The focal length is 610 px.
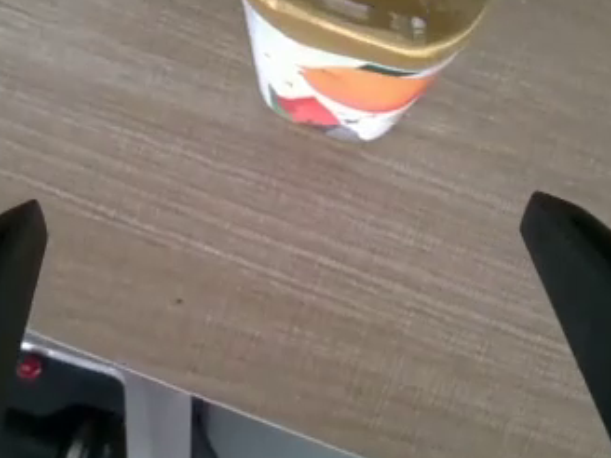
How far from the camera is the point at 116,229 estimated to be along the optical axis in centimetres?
26.7

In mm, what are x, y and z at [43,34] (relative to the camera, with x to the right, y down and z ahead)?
(-119, -89, 267)

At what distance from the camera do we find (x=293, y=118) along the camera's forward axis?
256 millimetres

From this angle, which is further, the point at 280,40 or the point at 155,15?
the point at 155,15

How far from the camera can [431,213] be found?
0.912 feet

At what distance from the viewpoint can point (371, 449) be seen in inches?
11.15

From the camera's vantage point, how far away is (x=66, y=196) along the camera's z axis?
0.873ft

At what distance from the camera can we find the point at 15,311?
0.103 meters

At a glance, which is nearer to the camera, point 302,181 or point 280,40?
point 280,40

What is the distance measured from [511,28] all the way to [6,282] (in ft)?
0.813

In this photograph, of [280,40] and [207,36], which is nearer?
[280,40]

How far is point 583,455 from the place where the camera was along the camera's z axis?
0.286 m

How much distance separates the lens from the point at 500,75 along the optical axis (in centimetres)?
28.0

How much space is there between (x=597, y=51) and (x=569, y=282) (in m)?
0.208

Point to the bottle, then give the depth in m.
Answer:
(377, 13), 0.148 m

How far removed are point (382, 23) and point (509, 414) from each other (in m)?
0.205

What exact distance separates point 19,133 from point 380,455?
8.74 inches

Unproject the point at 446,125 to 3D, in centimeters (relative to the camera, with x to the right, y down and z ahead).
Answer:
(6.1, -4.5, 27.9)
